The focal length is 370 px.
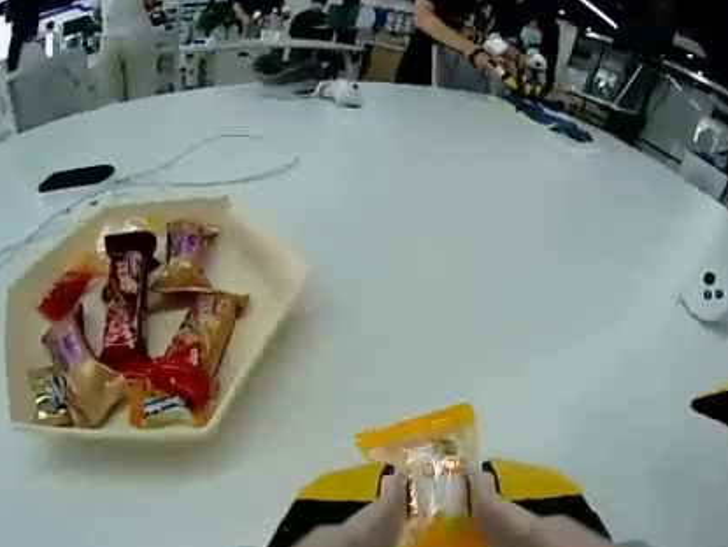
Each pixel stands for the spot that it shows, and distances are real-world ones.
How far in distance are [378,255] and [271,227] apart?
0.309ft

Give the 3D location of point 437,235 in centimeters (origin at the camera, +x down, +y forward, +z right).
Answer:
(-3.4, 32.6, 6.5)

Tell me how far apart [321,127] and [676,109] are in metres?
6.030

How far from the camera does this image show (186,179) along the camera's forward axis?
36.4 centimetres

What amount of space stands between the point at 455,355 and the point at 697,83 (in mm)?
6361

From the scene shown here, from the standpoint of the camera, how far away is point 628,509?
129mm

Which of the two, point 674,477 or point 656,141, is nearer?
point 674,477

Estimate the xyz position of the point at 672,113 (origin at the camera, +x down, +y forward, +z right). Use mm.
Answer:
(-2552, 3741, 4470)

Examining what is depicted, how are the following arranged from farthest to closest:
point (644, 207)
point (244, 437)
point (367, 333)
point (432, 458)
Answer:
point (644, 207) → point (367, 333) → point (244, 437) → point (432, 458)

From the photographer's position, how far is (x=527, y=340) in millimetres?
230

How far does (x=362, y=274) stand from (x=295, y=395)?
111mm

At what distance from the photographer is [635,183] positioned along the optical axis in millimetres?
662

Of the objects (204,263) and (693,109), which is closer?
(204,263)

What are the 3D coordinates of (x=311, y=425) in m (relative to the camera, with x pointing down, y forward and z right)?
(0.073, 0.170, -0.028)

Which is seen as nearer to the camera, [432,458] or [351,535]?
[351,535]

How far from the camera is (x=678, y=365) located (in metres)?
0.218

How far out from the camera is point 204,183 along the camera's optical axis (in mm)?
360

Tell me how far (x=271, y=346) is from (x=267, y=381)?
0.025 m

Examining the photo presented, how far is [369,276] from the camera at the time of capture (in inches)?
10.53

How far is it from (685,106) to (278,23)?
18.368 ft

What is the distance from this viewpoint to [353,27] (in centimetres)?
320.4

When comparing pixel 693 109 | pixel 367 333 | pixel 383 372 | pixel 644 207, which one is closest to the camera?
pixel 383 372

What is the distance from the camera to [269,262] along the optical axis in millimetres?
235
